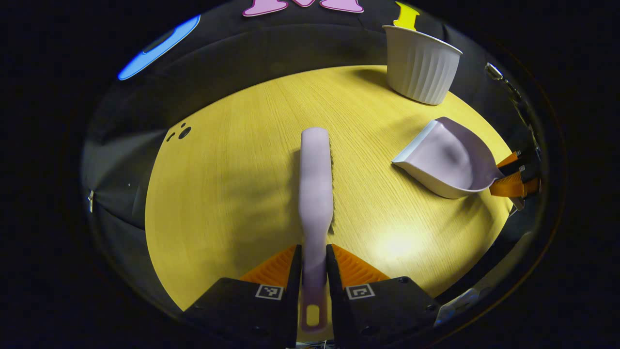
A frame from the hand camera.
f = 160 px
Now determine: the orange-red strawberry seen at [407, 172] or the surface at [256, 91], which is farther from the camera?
No orange-red strawberry in view.
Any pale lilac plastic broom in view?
Yes.
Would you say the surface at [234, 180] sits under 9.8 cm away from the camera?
No.
